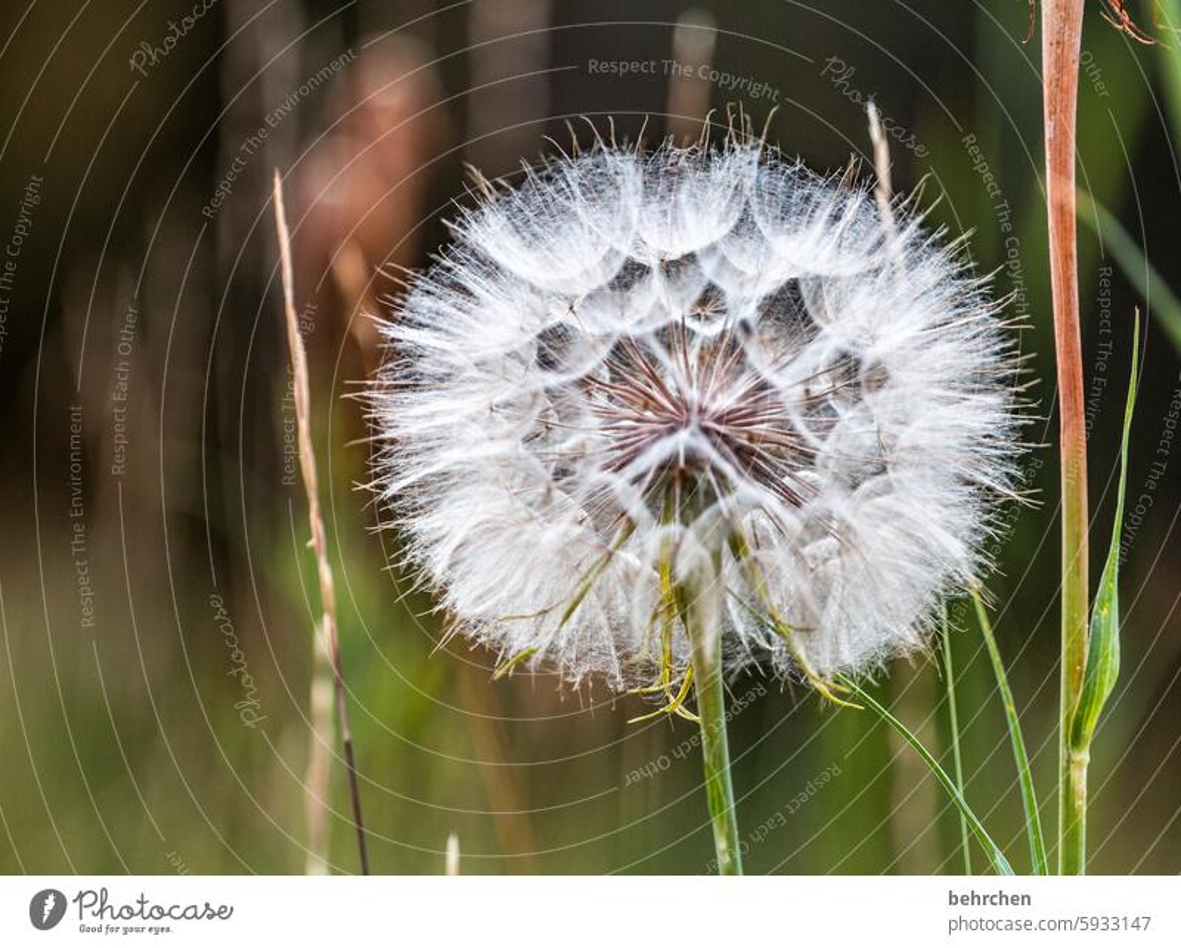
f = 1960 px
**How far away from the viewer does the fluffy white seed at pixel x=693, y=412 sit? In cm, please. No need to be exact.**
24 centimeters

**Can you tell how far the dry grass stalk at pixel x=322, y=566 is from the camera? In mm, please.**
246 millimeters

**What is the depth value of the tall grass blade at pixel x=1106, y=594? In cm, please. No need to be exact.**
23 centimeters

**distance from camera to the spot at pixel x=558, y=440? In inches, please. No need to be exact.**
10 inches

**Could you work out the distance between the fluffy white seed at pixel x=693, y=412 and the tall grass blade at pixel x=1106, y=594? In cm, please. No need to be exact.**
5 centimeters

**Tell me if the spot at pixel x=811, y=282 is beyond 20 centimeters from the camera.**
yes

